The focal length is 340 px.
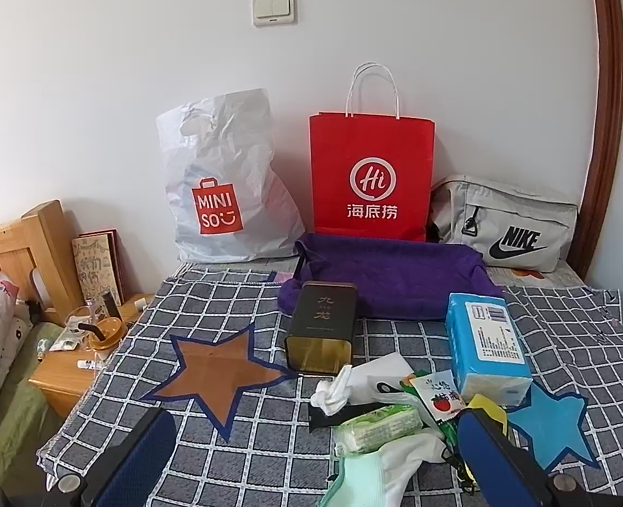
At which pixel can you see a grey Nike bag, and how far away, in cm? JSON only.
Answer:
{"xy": [509, 225], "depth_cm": 60.4}

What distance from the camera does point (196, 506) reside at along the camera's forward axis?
0.760 ft

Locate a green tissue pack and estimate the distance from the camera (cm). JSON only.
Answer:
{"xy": [378, 428], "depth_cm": 26.5}

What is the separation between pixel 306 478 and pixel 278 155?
63.8 cm

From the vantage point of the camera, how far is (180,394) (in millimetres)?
368

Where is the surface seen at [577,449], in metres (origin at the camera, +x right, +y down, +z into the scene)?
(0.321, 0.213, 0.254)

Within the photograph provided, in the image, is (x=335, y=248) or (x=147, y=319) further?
(x=335, y=248)

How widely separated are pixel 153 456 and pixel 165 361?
379 mm

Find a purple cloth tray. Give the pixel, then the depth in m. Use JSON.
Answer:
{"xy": [389, 274], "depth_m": 0.601}

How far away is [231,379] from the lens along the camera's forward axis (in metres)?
0.39

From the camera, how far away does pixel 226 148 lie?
1.759 ft

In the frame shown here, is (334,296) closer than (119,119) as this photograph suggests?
Yes

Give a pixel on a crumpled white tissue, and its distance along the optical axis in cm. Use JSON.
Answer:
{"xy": [337, 392], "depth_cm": 31.3}

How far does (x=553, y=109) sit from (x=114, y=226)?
1.18 metres

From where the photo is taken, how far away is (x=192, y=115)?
511 millimetres

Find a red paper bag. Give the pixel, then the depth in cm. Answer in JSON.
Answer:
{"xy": [372, 175], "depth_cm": 61.7}

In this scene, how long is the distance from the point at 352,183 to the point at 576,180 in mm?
624

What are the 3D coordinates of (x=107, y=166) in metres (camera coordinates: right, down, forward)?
(-0.532, -0.254, 0.757)

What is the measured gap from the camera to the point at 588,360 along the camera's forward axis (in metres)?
0.38

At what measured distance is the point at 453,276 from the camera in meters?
0.60

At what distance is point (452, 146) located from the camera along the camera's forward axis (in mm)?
691

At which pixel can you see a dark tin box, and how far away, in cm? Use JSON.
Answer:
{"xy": [323, 326], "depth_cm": 39.1}
